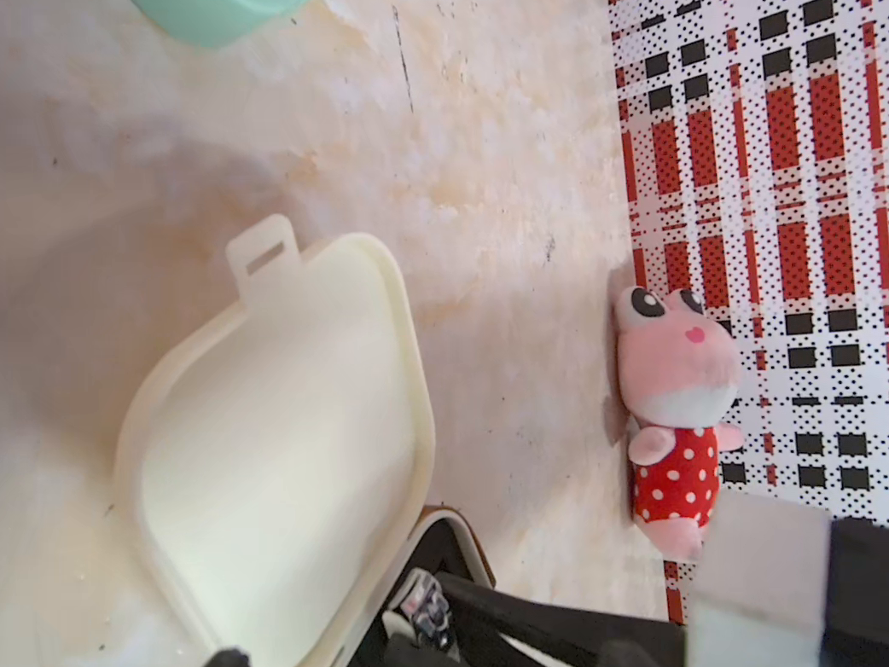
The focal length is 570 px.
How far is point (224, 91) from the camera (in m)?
0.175
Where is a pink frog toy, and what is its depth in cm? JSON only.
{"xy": [680, 359], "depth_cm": 43.5}
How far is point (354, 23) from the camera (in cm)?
22.7
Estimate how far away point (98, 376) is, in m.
0.139
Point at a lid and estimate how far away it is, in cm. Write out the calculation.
Location: (275, 437)
Edges: (180, 615), (396, 264)
Apparent span = √((396 - 180)² + (615 - 264)²) = 412 px
Actual span ≈ 12.4 cm
Distance = focal length · actual span / apparent span = 570 · 12.4 / 412 = 17.2 cm
